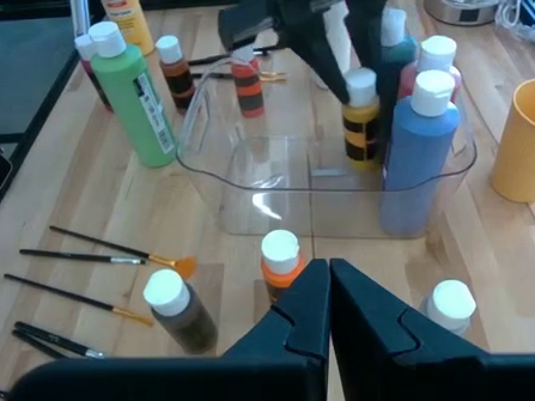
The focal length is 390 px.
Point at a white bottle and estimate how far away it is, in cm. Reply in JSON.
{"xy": [448, 305], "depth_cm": 24.4}
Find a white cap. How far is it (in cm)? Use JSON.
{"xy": [165, 291], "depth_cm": 26.2}
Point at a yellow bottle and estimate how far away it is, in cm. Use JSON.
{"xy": [128, 22], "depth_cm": 58.5}
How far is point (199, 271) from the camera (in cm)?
38.4
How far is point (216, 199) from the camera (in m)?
0.361
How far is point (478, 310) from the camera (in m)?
0.343
